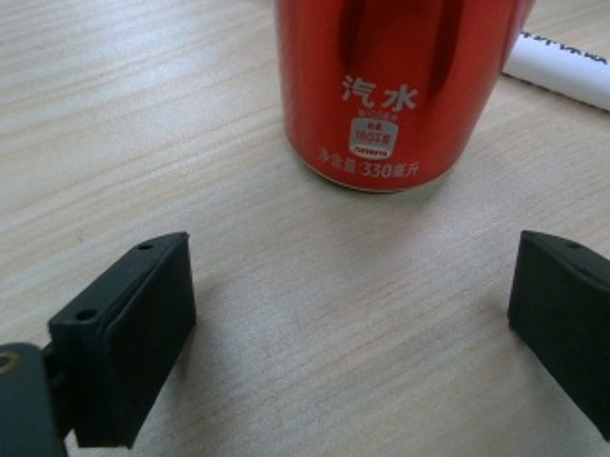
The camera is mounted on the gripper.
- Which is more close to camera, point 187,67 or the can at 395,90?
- The can at 395,90 sits closer.
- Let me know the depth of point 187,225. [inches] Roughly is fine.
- Maybe 5 inches.
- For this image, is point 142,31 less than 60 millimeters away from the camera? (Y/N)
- N.
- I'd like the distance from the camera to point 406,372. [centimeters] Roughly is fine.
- The camera is 10 centimeters from point 406,372.
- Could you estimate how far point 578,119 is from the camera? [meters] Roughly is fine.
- Looks like 0.13 meters.
